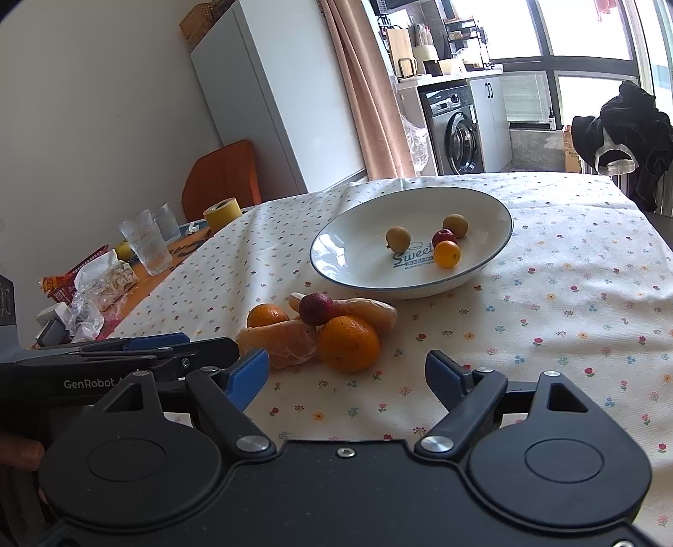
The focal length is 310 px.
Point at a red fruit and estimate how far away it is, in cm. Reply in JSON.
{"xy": [316, 306], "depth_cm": 22.2}
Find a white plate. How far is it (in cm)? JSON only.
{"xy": [349, 253], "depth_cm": 34.9}
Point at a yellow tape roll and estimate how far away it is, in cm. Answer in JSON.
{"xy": [225, 211], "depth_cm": 62.1}
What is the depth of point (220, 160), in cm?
122.6
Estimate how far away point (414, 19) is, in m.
2.04
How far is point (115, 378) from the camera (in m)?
0.11
